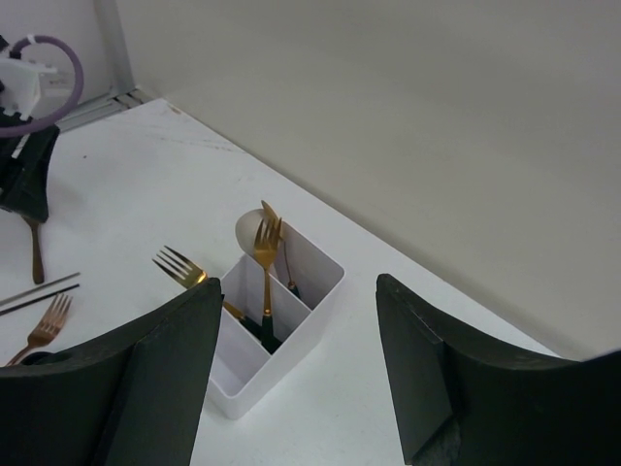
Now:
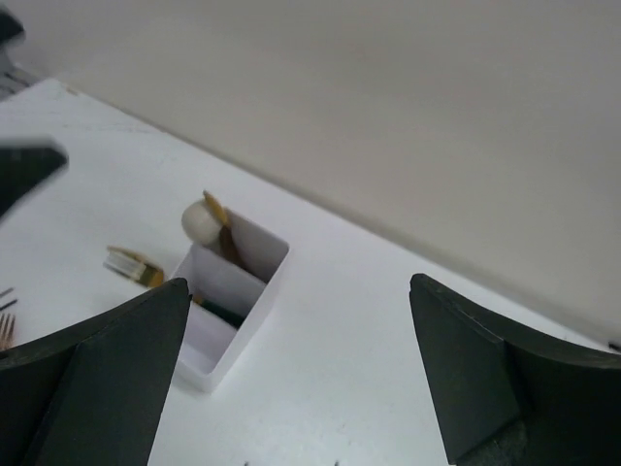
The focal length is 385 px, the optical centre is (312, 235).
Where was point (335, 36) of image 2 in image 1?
[425, 59]
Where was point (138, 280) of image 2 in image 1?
[183, 280]
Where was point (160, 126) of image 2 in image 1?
[245, 147]
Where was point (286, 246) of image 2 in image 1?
[340, 271]
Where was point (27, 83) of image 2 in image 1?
[142, 101]
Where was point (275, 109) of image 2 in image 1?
[354, 135]
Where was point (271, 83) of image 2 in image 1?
[354, 108]
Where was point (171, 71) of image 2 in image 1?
[261, 93]
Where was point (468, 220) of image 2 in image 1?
[564, 281]
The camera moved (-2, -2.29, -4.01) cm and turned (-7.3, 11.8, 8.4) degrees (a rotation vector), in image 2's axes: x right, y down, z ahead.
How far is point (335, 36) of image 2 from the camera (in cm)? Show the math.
Match in image 1: (425, 59)
Lens distortion: small
With the camera's turn undone = (425, 59) rotated by (7.3, -11.8, -8.4) degrees = (317, -7)
Parallax in y = -7 - 36 = -43 px
Pixels from centre = -7 - 235 = -242 px
Depth = (focal length * move down - pixels from centre * move ahead) / parallax = (385 * (-2.29) - (-242) * (-4.01)) / (-43) = (-881.65 - 970.42) / (-43) = -1852.07 / (-43) = 43.1 cm
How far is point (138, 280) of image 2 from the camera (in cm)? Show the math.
Match in image 1: (183, 280)
Lens distortion: small
With the camera's turn undone = (183, 280) rotated by (7.3, -11.8, -8.4) degrees = (94, 259)
Parallax in x = 94 - 138 = -44 px
Pixels from centre = 94 - 312 = -218 px
Depth = (focal length * move right - pixels from centre * move ahead) / parallax = (385 * (-2) - (-218) * (-4.01)) / (-44) = (-770 - 874.18) / (-44) = -1644.18 / (-44) = 37.4 cm
